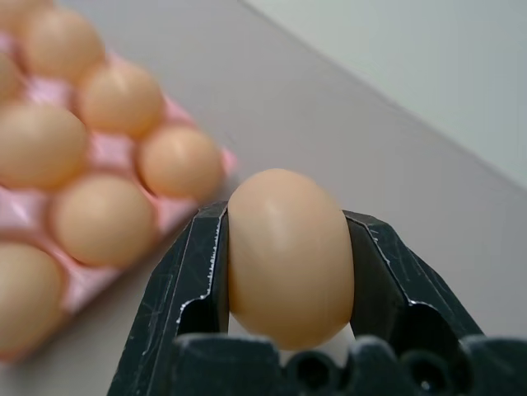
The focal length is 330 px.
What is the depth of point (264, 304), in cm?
7.4
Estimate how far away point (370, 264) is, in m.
0.07
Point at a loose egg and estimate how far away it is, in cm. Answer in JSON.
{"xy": [287, 256], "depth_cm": 7.4}
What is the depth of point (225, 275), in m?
0.07
